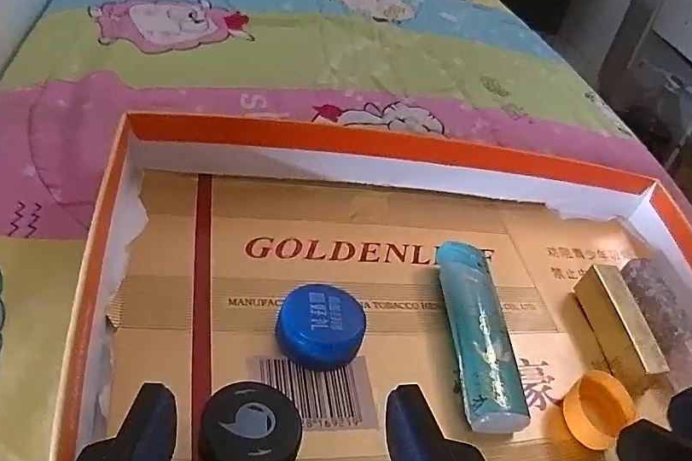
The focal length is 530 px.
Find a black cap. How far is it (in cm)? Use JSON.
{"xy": [249, 423], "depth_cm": 14.3}
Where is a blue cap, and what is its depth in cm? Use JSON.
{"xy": [320, 323], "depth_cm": 17.1}
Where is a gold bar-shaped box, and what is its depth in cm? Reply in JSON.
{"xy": [619, 323], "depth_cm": 19.4}
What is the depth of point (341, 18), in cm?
40.6
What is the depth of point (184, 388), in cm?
16.2
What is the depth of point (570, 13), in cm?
201.1
